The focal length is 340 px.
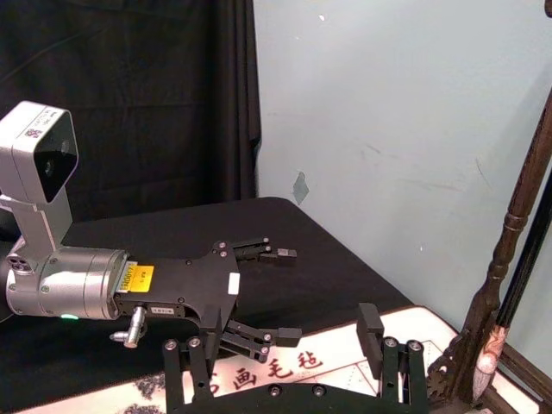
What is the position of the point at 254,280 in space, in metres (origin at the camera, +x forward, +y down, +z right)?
(0.500, 0.108, -0.028)

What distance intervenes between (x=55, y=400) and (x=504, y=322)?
38.9 centimetres

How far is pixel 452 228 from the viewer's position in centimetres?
39.8

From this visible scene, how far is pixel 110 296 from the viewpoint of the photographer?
261 mm

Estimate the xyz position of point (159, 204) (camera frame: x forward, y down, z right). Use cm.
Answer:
(90.5, -0.6, -30.3)

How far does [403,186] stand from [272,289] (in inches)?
9.07

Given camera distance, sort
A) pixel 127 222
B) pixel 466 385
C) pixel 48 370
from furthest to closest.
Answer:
pixel 127 222, pixel 48 370, pixel 466 385

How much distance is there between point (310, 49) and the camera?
0.621m

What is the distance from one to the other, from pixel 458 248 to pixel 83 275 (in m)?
0.386

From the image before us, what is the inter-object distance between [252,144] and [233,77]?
17.8 centimetres

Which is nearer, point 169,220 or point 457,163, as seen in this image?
point 457,163

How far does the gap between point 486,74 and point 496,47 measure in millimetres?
24

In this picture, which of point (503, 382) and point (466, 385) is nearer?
point (466, 385)

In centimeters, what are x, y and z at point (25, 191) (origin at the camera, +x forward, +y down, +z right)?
(18.1, -0.8, -13.4)

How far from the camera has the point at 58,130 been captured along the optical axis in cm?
18.2

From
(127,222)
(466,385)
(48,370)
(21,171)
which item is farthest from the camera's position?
(127,222)

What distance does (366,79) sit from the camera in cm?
49.7

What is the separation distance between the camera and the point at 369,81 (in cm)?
49.1

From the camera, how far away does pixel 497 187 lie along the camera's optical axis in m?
0.343

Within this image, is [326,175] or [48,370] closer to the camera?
[48,370]

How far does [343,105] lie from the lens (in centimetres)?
55.7

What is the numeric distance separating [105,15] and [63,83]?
166mm

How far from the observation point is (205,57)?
0.835 m
